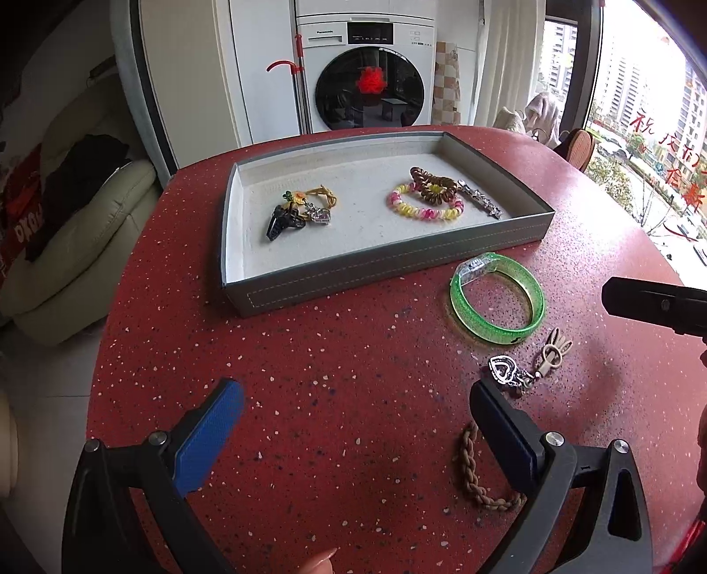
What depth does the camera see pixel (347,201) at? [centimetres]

25.9cm, roughly.

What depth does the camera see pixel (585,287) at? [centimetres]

19.1cm, roughly.

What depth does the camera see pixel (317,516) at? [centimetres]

10.8cm, roughly.

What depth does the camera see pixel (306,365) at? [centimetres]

16.2cm, roughly.

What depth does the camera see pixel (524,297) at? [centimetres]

18.7cm, roughly.

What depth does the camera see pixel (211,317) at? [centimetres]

18.7cm, roughly.

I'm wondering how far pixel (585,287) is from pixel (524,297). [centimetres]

Close to 8.5cm.

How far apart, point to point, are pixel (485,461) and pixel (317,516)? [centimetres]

Roughly 9.6cm.

